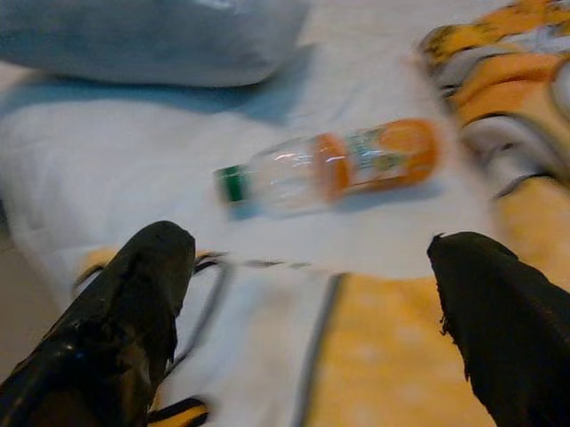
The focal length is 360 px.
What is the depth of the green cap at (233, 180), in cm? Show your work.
Actual span ≈ 2.7 cm
Endpoints: (230, 167), (238, 201)
Span in pixels = sqrt((238 - 230)^2 + (201 - 167)^2) = 35 px
Distance from the camera = focal length * actual span / span in pixels = 360 * 2.7 / 35 = 27.8 cm
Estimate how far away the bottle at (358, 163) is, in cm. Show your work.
Actual span ≈ 17.5 cm
Endpoints: (220, 191), (436, 148)
Span in pixels = sqrt((436 - 220)^2 + (191 - 148)^2) = 220 px
Distance from the camera = focal length * actual span / span in pixels = 360 * 17.5 / 220 = 28.6 cm
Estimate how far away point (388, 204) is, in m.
0.299
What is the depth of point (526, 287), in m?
0.068
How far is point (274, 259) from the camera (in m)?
0.259
